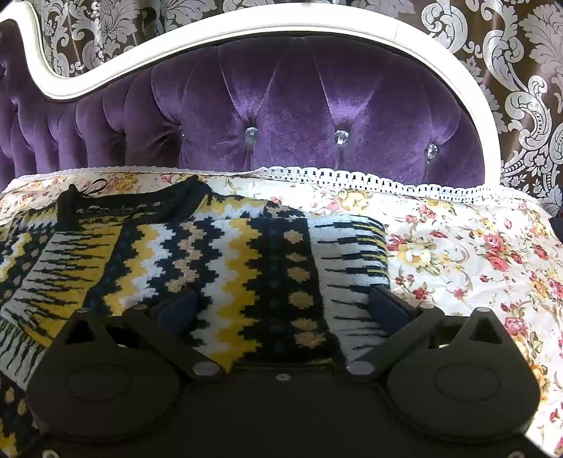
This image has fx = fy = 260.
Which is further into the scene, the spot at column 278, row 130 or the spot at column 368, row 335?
the spot at column 278, row 130
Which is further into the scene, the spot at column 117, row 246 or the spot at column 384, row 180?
the spot at column 384, row 180
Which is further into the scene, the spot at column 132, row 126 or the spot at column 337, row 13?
the spot at column 132, row 126
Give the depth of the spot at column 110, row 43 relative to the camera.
25.6 cm
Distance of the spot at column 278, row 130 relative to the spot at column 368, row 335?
20.7 cm
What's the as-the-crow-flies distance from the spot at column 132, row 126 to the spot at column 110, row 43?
17.9 cm
